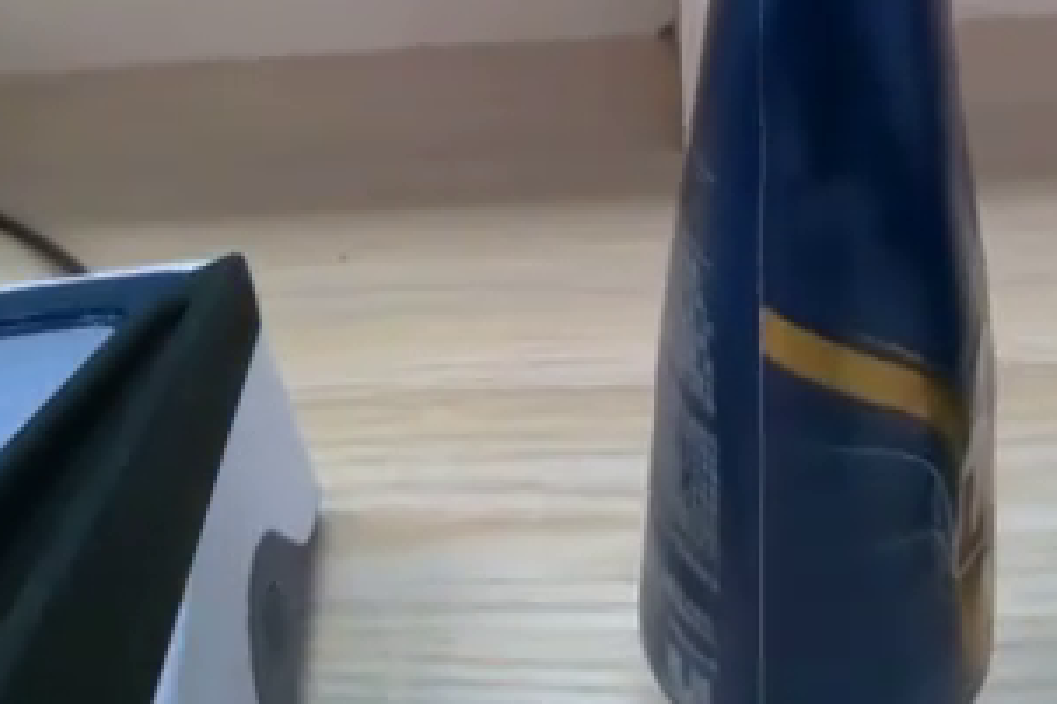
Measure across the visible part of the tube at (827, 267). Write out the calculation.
True span ≈ 3.4 cm
Edge pixels: (670, 267), (985, 267)
Apparent span = 985 − 670 = 315 px
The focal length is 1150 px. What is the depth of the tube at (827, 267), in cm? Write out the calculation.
Depth = focal length × true span ÷ apparent span = 1150 × 3.4 ÷ 315 = 12.4 cm
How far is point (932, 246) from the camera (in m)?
0.115
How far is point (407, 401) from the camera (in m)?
0.295
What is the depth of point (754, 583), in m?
0.145
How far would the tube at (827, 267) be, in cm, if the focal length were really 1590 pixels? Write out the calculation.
Depth = focal length × true span ÷ apparent span = 1590 × 3.4 ÷ 315 = 17.2 cm
